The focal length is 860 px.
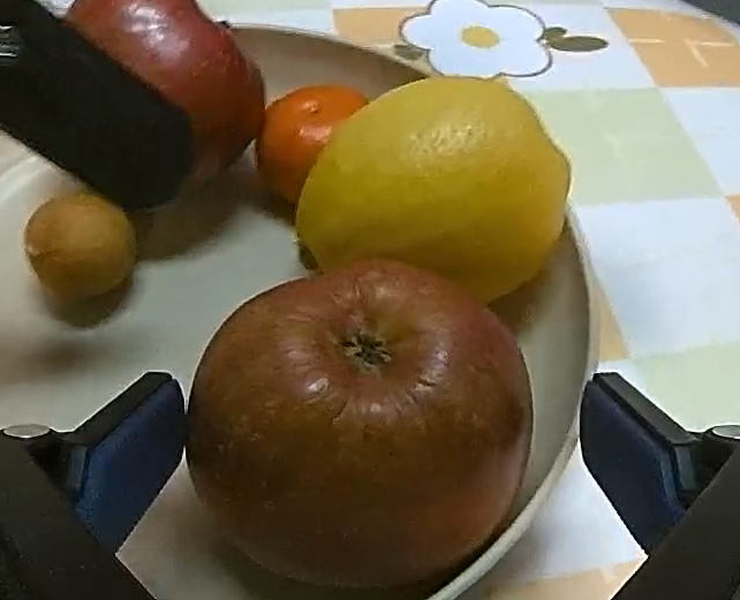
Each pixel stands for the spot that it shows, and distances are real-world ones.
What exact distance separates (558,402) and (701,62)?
0.609 ft

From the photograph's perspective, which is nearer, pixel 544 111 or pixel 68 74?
pixel 68 74

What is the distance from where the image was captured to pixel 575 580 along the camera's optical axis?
18.1 centimetres

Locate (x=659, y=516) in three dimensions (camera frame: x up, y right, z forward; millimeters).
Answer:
(-27, 35, 100)

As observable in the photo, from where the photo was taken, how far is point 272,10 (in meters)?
0.309

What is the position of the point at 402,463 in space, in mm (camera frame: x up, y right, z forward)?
(-24, 5, 126)

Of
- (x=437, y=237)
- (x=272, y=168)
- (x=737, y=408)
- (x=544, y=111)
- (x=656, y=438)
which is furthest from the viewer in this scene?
(x=544, y=111)

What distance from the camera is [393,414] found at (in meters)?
0.127

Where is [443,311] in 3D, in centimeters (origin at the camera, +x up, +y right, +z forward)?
(-0.2, 1.2, 14.0)

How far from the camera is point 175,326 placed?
215 millimetres

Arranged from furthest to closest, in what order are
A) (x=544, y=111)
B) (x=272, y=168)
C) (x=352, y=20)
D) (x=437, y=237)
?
(x=352, y=20)
(x=544, y=111)
(x=272, y=168)
(x=437, y=237)

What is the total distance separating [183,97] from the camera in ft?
0.660

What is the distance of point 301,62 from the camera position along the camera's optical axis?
0.253m

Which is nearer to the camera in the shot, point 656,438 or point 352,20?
point 656,438

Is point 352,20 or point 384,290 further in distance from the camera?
point 352,20

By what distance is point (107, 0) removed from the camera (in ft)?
0.677

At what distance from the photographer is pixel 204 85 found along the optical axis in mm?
203

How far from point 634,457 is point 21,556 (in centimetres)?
7.4

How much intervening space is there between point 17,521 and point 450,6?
0.281 m

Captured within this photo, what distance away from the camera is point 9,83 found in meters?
0.106

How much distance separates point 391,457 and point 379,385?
0.011 m

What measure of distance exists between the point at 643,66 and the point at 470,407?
213mm

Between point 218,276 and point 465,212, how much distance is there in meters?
0.074
